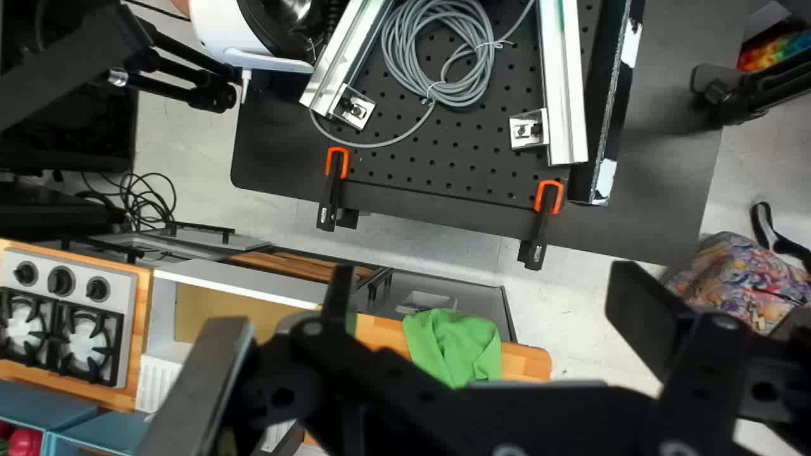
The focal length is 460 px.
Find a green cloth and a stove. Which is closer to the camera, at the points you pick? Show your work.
Green cloth: pixel (452, 337), depth ≈ 73.9 cm
Stove: pixel (66, 298), depth ≈ 86.0 cm
Compare the depths: 73.9 < 86.0
Closer to the camera: green cloth
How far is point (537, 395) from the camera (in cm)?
9.3
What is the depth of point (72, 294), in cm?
85.7
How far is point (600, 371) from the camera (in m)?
1.244
